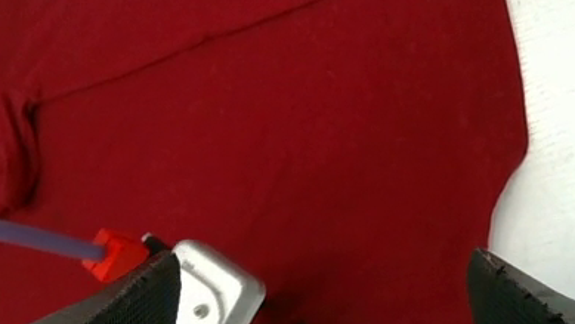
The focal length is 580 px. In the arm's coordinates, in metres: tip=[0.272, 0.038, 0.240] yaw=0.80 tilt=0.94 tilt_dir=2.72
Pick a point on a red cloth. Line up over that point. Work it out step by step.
Red cloth: at (266, 73)
Spot straight below the gripper: (487, 203)
Error right in the picture ≈ -0.153 m
Error up in the picture ≈ 0.090 m
Picture right, in the arm's axes = (cos(yaw), sin(yaw)) = (cos(0.80), sin(0.80)) = (0.697, 0.717)
Picture up, in the arm's axes = (-sin(yaw), cos(yaw)) = (-0.717, 0.697)
Move = error right * picture right + error up * picture up = -0.153 * (0.697, 0.717) + 0.090 * (-0.717, 0.697) = (-0.171, -0.047) m
Goal = tip + move = (0.272, 0.038) + (-0.171, -0.047) = (0.101, -0.009) m
Distance to move = sqrt((-0.171)^2 + (-0.047)^2) = 0.177 m
Lined up before moving (within 0.02 m)? 0.177 >= 0.02, so no
